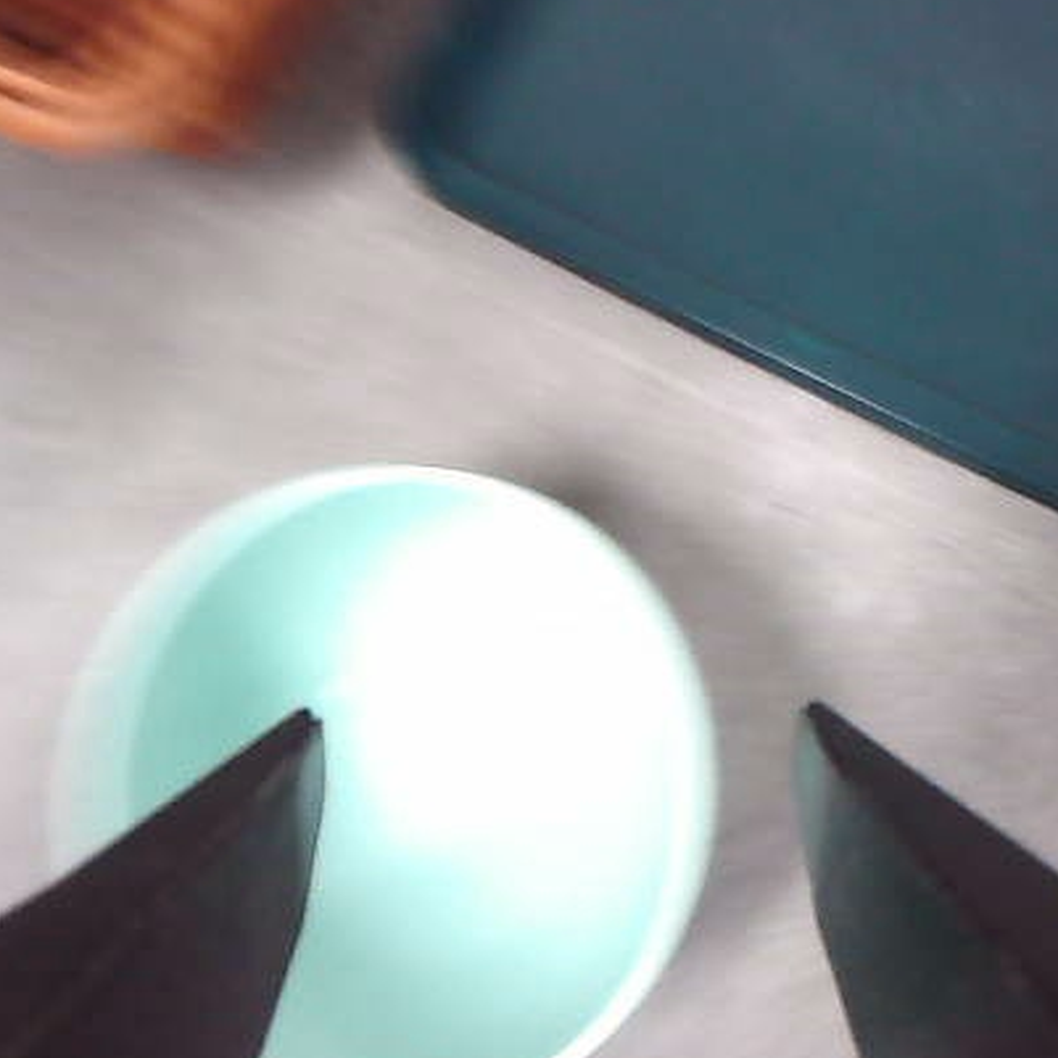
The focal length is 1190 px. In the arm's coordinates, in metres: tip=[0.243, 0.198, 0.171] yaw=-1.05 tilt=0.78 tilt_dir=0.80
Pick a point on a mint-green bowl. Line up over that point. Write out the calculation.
Mint-green bowl: at (391, 766)
Going straight down, the gripper lands at: (734, 842)
Offset right in the picture ≈ -0.078 m
Offset up in the picture ≈ 0.017 m
Picture right, in the arm's axes = (cos(yaw), sin(yaw)) = (cos(-1.05), sin(-1.05)) = (0.498, -0.867)
Picture up, in the arm's axes = (-sin(yaw), cos(yaw)) = (0.867, 0.498)
Move = offset right * picture right + offset up * picture up = -0.078 * (0.498, -0.867) + 0.017 * (0.867, 0.498) = (-0.024, 0.076) m
New position = tip + move = (0.243, 0.198) + (-0.024, 0.076) = (0.219, 0.274) m
Length of the move = sqrt((-0.024)^2 + 0.076^2) = 0.080 m
Lined up before the move (within 0.02 m)? 0.080 >= 0.02, so no
